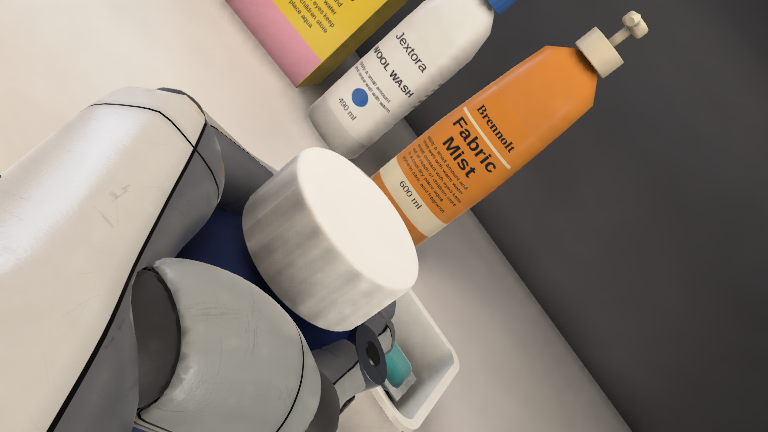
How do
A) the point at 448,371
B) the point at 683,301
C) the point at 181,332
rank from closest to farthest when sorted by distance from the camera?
the point at 181,332 → the point at 448,371 → the point at 683,301

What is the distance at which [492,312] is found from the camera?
67.9 cm

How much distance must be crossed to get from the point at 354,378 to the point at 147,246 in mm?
71

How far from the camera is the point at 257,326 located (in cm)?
10.4

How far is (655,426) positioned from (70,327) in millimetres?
867

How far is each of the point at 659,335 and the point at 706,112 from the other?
0.284 m

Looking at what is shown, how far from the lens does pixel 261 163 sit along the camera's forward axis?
15.9 centimetres

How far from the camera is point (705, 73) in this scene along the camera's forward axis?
729mm

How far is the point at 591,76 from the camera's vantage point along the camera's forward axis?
0.501m

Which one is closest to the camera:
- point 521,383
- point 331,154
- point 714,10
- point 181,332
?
point 181,332

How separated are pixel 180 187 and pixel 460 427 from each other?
16.09 inches

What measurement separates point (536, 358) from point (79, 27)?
556 millimetres

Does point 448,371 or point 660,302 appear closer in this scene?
point 448,371

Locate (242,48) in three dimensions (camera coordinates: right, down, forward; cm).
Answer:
(-13.5, -16.0, 58.6)

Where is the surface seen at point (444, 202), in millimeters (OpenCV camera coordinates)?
(54, -12, 548)

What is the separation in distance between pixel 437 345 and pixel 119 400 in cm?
37.1

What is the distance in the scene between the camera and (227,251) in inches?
5.31

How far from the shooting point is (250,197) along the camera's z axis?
0.143 metres

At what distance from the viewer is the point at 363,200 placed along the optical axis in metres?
0.147

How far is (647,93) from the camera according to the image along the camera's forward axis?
75.5 cm

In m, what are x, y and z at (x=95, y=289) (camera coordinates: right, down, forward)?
(-0.039, 0.010, 0.084)

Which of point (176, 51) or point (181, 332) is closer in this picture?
point (181, 332)

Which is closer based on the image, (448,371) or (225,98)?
(448,371)
